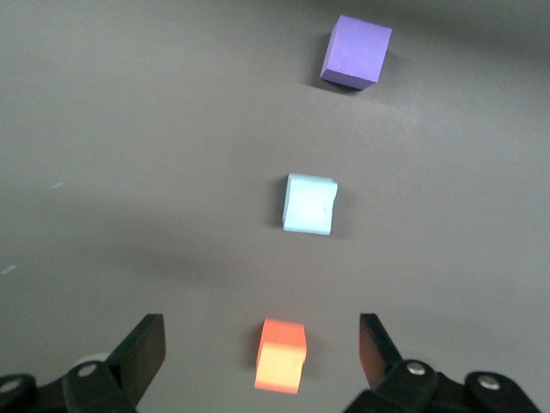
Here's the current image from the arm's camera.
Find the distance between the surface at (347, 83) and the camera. approximately 0.42m
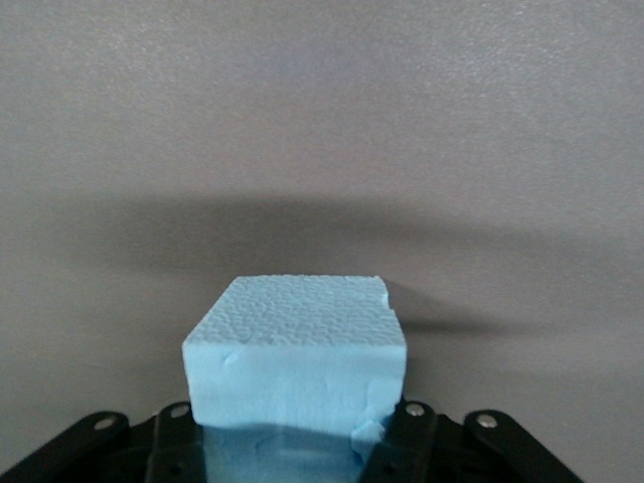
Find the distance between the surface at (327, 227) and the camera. approximately 0.14m
